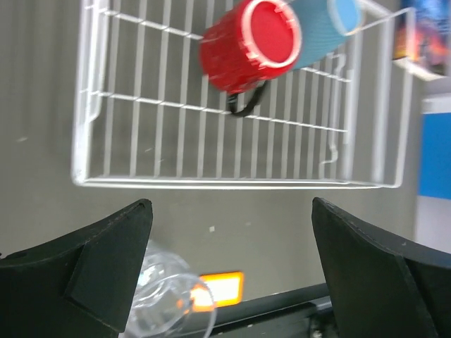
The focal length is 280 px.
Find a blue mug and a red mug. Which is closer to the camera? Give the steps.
Blue mug: pixel (328, 21), depth ≈ 29.6 cm
Red mug: pixel (251, 46), depth ≈ 26.2 cm
Compare the depths: 26.2 < 29.6
Closer to the camera: red mug
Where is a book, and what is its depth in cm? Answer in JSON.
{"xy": [428, 59], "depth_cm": 61.4}
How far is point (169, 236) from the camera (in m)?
0.366
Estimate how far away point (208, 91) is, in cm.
38.4
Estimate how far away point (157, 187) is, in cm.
35.1
